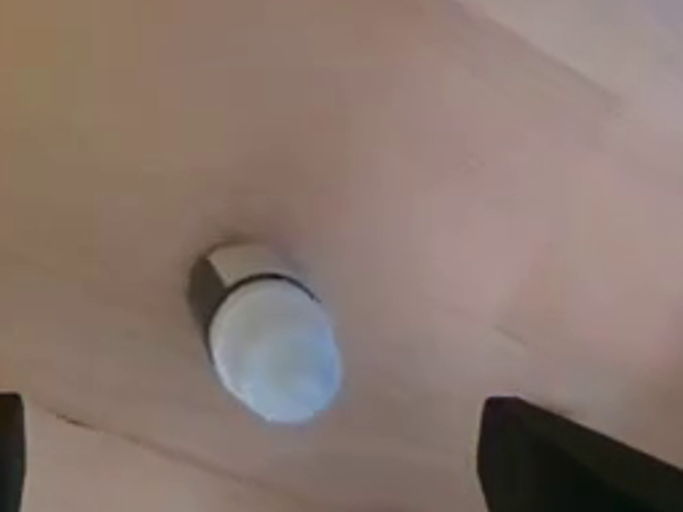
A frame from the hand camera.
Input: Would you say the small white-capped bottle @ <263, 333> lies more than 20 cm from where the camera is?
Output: no
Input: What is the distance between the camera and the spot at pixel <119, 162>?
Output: ~14 cm
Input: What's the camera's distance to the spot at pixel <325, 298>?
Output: ~16 cm
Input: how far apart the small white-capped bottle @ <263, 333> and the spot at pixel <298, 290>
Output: ~1 cm
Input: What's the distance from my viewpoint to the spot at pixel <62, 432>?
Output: ~15 cm
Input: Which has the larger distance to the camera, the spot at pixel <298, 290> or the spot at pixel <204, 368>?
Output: the spot at pixel <204, 368>
